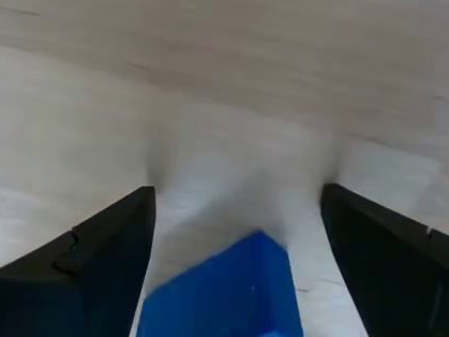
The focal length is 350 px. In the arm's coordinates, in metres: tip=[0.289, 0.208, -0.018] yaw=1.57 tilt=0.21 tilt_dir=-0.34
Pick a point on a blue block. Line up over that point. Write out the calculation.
Blue block: at (219, 293)
Going straight down, the gripper lands at: (244, 200)
Error right in the image ≈ -0.007 m
Error up in the image ≈ -0.019 m
Image right, in the arm's axes = (cos(yaw), sin(yaw)) = (cos(1.57), sin(1.57)) = (0.001, 1.000)
Image up, in the arm's axes = (-sin(yaw), cos(yaw)) = (-1.000, 0.001)
Move = error right × image right + error up × image up = -0.007 × (0.001, 1.000) + (-0.019) × (-1.000, 0.001) = (0.019, -0.007) m
Target = tip + move = (0.289, 0.208) + (0.019, -0.007) = (0.308, 0.201) m
Length of the move = √(0.019² + (-0.007)²) = 0.02025 m
Lined up before the move (within 0.02 m)? 0.02025 ≥ 0.02, so no
